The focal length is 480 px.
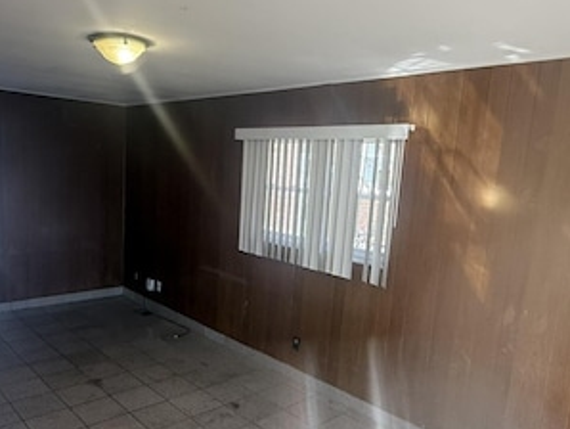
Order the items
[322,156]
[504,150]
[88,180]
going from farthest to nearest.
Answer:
1. [88,180]
2. [322,156]
3. [504,150]

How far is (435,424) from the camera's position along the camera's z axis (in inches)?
120

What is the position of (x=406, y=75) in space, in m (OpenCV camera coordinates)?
(0.76, -0.87, 3.18)

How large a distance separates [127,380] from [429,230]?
2.54m

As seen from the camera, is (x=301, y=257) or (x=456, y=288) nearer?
(x=456, y=288)

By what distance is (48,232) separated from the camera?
5.28 metres

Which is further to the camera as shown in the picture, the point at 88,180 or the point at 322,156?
the point at 88,180

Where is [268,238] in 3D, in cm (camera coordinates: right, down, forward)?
(-16, 22, 405)

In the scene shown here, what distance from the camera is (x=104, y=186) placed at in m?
5.65

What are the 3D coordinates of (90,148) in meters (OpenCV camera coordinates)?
(-2.27, -0.74, 5.48)

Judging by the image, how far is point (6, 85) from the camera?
14.9 feet

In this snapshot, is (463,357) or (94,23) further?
(463,357)

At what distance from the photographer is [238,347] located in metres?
4.37

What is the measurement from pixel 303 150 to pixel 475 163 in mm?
1335

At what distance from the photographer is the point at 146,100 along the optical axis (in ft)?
17.1

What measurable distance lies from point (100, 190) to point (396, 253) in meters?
3.85

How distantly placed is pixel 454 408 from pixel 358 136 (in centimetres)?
186

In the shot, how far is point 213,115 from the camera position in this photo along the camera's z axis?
457 cm

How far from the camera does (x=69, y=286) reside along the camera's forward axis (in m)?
5.50

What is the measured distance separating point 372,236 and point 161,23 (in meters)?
1.89

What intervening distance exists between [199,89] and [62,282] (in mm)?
2929

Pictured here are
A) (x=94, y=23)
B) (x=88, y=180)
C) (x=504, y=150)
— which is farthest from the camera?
(x=88, y=180)

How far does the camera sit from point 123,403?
3281 millimetres
